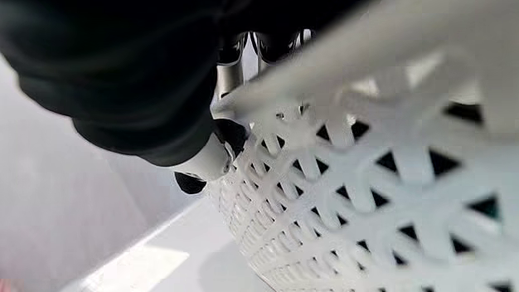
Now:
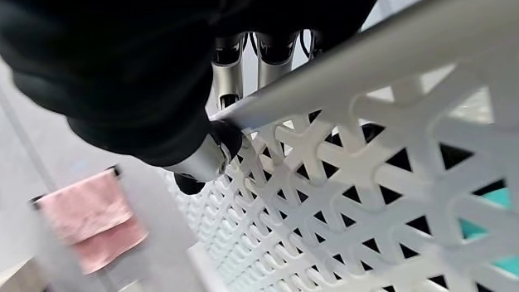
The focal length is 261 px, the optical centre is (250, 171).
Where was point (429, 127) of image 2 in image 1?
moved
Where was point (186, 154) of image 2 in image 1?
on the gripper
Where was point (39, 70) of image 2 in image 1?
on the gripper
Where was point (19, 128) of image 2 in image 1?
out of view
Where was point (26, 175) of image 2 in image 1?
out of view
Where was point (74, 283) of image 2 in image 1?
out of view
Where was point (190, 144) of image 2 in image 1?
on the gripper
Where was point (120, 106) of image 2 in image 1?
on the gripper
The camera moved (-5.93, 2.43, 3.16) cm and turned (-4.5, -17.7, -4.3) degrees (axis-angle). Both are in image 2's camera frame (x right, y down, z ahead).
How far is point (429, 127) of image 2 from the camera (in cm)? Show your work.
Same point in image 1: it moved, so can't triangulate
Estimated depth ≈ 6.2 cm
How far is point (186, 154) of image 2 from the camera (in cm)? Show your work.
Same point in image 1: it moves with the camera, so can't triangulate
Estimated depth ≈ 9.0 cm
